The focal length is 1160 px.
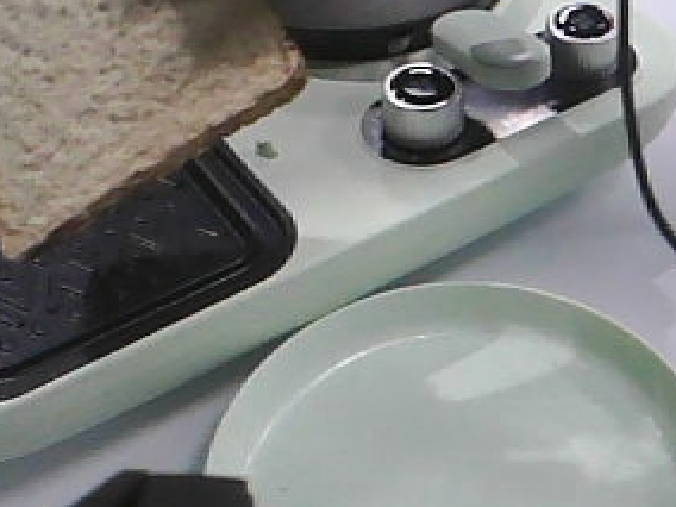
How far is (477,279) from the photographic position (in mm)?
502

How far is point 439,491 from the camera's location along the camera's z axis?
0.423 m

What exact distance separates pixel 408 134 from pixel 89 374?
0.154 metres

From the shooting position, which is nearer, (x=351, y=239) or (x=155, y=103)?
(x=155, y=103)

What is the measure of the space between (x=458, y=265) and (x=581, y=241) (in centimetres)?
5.9

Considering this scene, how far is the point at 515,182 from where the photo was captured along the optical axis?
47.1 cm

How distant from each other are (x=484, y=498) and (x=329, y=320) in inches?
3.71

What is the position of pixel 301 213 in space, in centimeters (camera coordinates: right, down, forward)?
(-1.4, -1.5, 45.5)

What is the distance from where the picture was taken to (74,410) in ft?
1.365

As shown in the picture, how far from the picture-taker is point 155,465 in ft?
1.473

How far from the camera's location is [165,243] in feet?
1.486

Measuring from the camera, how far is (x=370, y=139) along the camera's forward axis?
480 millimetres

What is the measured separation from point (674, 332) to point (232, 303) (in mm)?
186

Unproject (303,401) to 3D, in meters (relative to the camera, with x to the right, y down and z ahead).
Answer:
(-0.013, 0.057, 0.455)

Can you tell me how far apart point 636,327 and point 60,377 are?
22.9cm

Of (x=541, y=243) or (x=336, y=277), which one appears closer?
(x=336, y=277)

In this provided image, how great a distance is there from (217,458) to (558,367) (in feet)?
0.449

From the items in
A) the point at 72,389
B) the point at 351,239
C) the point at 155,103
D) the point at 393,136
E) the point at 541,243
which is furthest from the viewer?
the point at 541,243

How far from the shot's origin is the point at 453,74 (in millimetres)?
477

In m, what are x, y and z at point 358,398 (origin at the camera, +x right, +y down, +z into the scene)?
(0.008, 0.056, 0.455)

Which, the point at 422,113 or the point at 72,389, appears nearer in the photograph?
the point at 72,389

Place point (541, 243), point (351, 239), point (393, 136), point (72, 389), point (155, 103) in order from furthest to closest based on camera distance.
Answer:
point (541, 243) > point (393, 136) > point (351, 239) > point (72, 389) > point (155, 103)

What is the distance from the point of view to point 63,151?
0.370 meters
